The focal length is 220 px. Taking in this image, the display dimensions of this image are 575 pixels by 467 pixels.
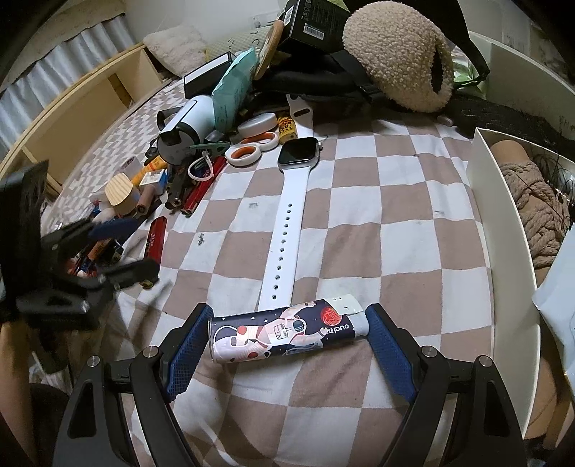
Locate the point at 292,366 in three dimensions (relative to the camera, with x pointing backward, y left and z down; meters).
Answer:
(-0.108, -0.001, 0.064)

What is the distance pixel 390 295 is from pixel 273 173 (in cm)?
14.6

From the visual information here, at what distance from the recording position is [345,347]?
0.347 ft

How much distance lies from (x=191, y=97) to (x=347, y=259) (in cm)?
34.4

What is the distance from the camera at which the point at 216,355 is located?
3.63 inches

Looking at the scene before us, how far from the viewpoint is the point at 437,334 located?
3.68 inches

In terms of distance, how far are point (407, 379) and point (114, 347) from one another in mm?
221

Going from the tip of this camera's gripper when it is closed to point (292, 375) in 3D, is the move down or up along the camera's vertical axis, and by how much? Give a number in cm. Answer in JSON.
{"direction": "down", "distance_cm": 3.2}

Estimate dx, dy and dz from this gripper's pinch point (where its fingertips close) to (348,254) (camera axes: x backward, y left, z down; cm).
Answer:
(-0.4, -3.5, -3.2)

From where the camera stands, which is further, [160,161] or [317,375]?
[160,161]

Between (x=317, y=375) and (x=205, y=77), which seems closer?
(x=317, y=375)

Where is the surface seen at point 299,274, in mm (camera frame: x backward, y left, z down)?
(-135, -6, 17)

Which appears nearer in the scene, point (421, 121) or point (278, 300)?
point (278, 300)

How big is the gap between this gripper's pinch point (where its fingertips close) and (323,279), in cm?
2.6

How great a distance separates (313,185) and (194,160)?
159mm

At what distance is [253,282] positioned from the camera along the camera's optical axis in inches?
5.57

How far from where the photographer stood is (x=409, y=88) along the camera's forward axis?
0.158m

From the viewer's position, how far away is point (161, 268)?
0.174 meters

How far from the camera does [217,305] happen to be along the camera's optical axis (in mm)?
139

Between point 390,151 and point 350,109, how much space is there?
0.078 m

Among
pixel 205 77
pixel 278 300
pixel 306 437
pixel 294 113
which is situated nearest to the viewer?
pixel 306 437

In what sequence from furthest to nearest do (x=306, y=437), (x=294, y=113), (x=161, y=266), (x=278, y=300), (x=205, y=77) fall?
(x=205, y=77) → (x=294, y=113) → (x=161, y=266) → (x=278, y=300) → (x=306, y=437)

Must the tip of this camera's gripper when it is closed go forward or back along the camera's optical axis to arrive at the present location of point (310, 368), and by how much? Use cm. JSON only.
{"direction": "back", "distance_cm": 2.5}

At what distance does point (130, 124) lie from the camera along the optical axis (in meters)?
0.527

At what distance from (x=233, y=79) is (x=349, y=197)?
0.196m

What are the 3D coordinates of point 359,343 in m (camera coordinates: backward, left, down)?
(-0.105, -0.037, 0.050)

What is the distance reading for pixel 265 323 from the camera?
10.3 cm
